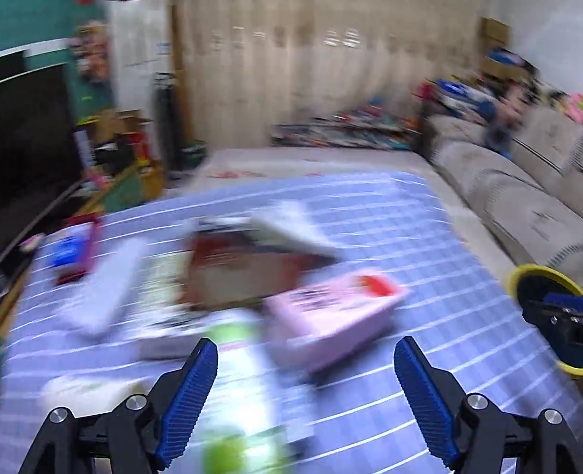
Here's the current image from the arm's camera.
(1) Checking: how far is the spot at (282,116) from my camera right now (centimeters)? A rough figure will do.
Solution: 261 cm
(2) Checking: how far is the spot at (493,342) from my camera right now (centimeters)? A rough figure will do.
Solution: 23 cm
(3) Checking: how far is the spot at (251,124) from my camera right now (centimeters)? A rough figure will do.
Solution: 263 cm
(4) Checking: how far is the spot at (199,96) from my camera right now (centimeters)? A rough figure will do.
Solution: 244 cm
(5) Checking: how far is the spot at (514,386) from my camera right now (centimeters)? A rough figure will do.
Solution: 18 cm
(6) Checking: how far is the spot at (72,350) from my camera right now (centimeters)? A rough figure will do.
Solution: 22 cm
